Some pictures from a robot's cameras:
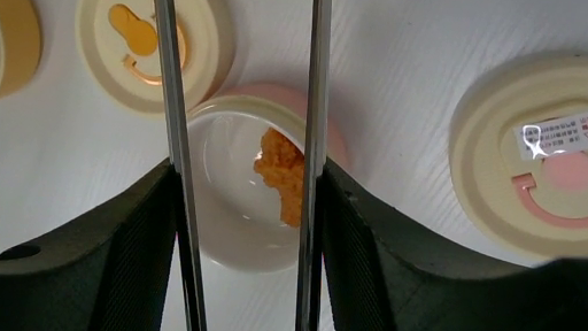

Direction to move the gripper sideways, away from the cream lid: left.
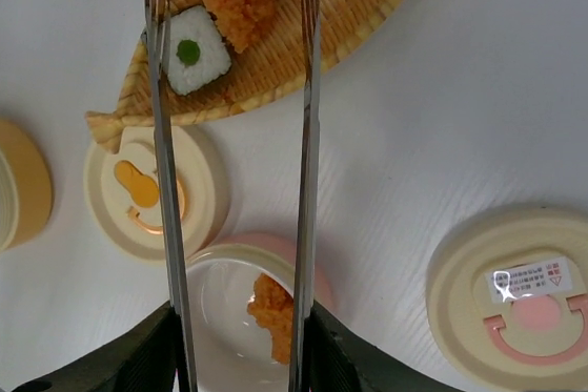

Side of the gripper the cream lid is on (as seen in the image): right
